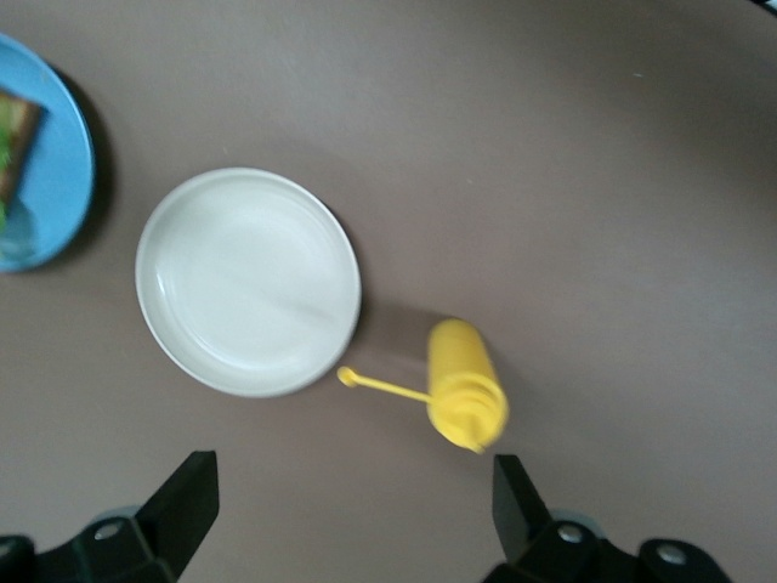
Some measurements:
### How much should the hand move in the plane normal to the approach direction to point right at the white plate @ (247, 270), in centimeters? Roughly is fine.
Left: 12 centimeters and up: 5 centimeters.

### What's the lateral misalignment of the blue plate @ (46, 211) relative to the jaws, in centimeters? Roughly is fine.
Left: 30 centimeters.

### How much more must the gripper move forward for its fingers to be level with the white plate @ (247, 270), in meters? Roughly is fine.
Roughly 0.27 meters.

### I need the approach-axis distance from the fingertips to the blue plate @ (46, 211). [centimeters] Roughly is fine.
Roughly 28 centimeters.

